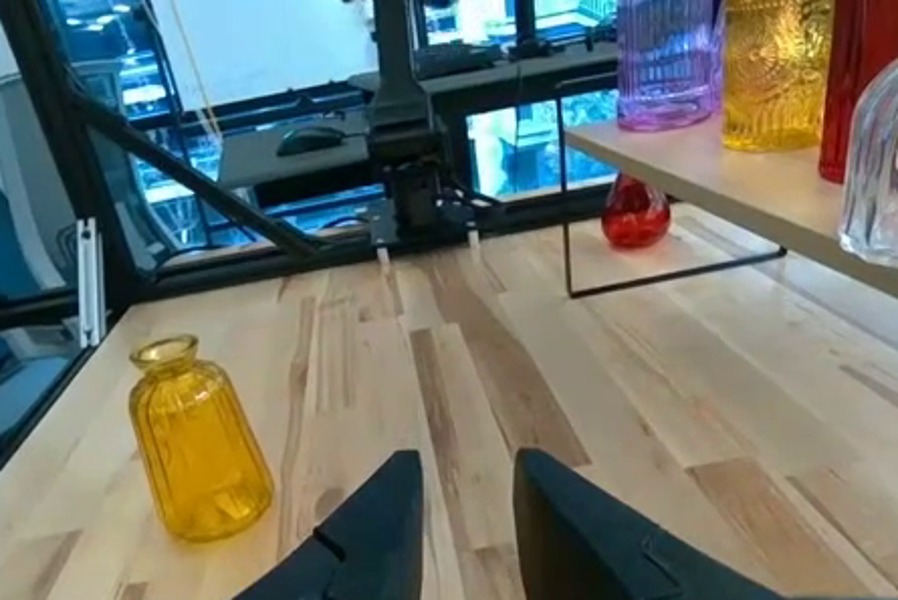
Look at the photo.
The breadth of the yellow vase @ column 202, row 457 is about 0.06 m.
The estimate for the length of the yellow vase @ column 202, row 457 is 0.11 m.
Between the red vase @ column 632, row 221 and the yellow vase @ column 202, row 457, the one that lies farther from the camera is the red vase.
